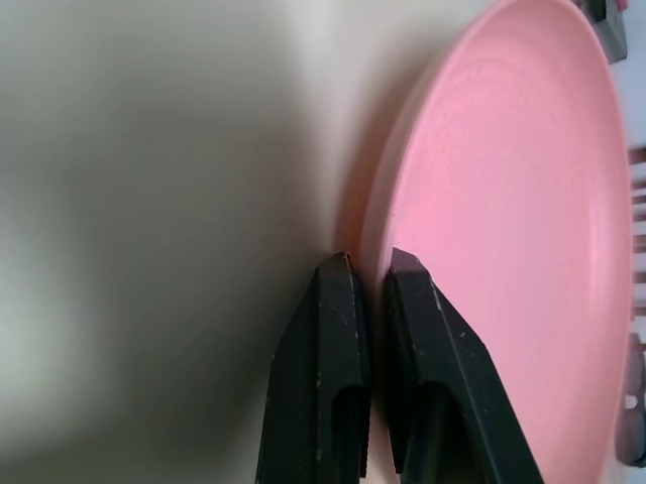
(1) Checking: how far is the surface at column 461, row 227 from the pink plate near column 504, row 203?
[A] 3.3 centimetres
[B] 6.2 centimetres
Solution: [A] 3.3 centimetres
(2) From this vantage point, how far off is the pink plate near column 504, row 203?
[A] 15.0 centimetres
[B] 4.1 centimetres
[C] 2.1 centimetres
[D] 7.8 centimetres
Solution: [A] 15.0 centimetres
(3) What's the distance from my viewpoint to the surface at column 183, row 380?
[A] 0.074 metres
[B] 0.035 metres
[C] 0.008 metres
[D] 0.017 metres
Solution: [A] 0.074 metres
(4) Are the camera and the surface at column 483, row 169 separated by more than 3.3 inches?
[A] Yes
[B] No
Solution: [A] Yes
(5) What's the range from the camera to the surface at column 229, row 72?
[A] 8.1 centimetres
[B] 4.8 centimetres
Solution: [A] 8.1 centimetres
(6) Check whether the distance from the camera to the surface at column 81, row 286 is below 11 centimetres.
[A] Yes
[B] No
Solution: [A] Yes
